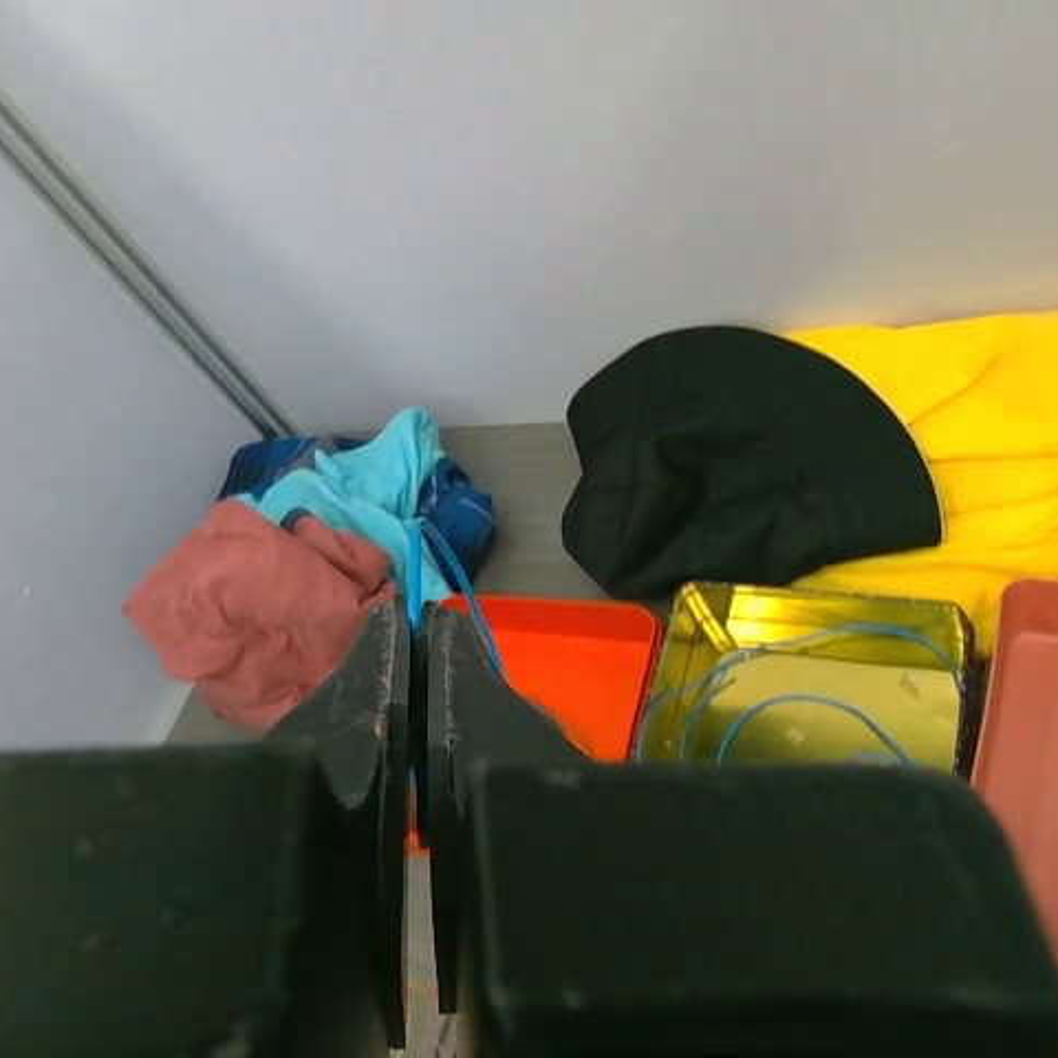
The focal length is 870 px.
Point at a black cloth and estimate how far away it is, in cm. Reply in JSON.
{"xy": [739, 461], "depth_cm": 59.9}
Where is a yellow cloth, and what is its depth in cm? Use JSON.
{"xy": [1019, 406], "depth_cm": 50.8}
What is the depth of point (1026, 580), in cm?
46.6
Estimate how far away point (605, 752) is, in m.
0.588
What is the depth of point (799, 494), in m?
0.564
